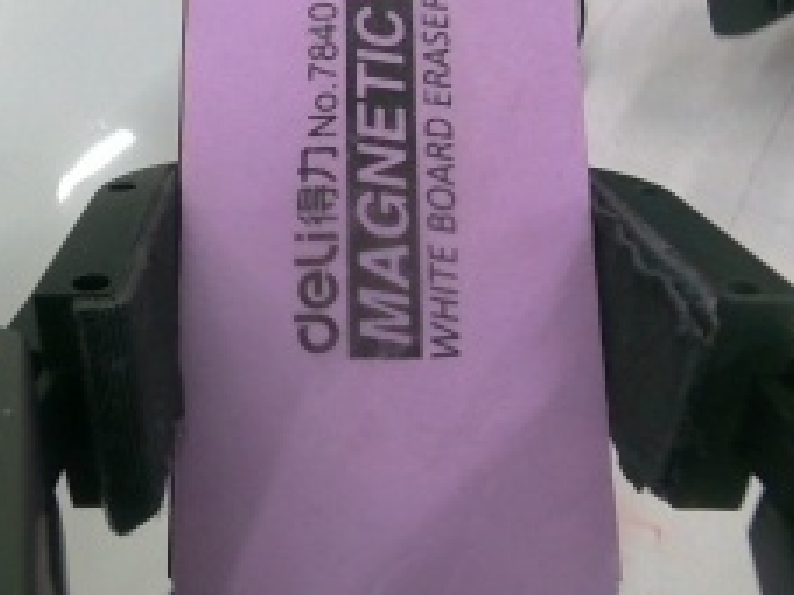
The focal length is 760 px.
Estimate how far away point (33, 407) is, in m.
0.070
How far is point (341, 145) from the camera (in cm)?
10.6
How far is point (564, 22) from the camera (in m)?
0.107
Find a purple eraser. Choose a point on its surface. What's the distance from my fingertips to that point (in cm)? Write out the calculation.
Where the fingertips would meet: pixel (362, 264), depth ≈ 10.8 cm
Purple eraser: pixel (397, 530), depth ≈ 9.8 cm
Ahead = object depth - fingertip depth = 9.8 - 10.8 = -1.0 cm
Right of the fingertips ≈ 0.4 cm
Down from the fingertips ≈ 3.5 cm
Total distance = sqrt(ahead^2 + right^2 + down^2) = sqrt((-1.0)^2 + 0.4^2 + 3.5^2) = 3.7 cm
